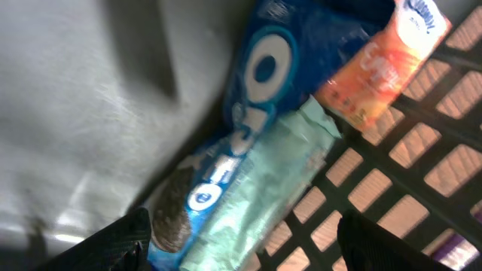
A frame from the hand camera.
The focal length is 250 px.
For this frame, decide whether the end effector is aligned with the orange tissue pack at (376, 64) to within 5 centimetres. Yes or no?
no
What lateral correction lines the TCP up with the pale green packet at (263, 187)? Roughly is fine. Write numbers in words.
one centimetre to the right
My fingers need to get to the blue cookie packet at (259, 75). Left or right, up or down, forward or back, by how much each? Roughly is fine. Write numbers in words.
one centimetre to the right, five centimetres up, four centimetres forward
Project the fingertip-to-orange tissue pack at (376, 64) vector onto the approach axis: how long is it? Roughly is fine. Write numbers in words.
six centimetres
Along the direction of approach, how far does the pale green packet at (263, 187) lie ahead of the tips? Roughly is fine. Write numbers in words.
three centimetres
